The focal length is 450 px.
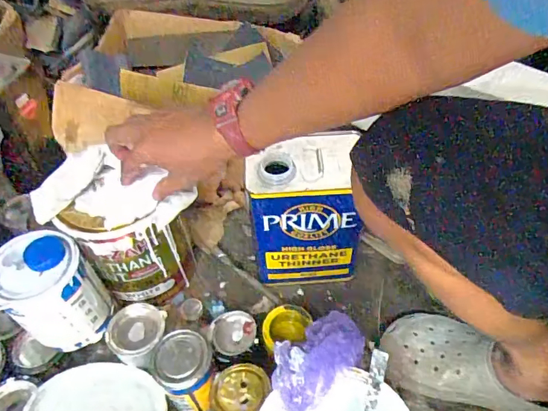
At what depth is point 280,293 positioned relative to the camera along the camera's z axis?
74.6 cm

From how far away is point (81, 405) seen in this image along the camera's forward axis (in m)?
0.55

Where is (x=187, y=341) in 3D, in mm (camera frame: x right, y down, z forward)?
(-107, 169, 564)

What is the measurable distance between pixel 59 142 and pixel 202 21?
0.39m

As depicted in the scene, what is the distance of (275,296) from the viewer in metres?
0.74

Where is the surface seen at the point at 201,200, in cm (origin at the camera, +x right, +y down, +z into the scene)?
(-12.4, -0.9, 77.5)

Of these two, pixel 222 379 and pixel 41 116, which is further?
pixel 41 116

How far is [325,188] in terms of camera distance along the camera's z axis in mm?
561

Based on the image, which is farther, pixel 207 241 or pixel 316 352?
pixel 207 241

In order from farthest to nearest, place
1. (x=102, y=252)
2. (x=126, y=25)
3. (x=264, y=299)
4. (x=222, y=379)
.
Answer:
(x=126, y=25)
(x=264, y=299)
(x=102, y=252)
(x=222, y=379)

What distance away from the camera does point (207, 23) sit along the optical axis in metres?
0.95

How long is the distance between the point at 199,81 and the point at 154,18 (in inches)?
6.16

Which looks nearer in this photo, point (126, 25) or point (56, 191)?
point (56, 191)

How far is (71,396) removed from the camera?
556 millimetres

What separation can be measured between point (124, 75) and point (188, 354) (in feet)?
1.26

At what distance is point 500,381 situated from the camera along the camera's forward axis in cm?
56.1

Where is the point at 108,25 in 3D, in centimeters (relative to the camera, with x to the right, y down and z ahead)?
(-35.0, -38.5, 98.0)

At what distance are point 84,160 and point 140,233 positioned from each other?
0.401ft

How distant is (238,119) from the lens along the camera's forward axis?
0.45m

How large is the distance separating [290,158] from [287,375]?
26.9 cm

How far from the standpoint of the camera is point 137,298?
700 mm

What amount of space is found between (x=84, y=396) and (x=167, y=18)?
0.74 m

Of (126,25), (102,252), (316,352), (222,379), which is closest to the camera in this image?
(316,352)
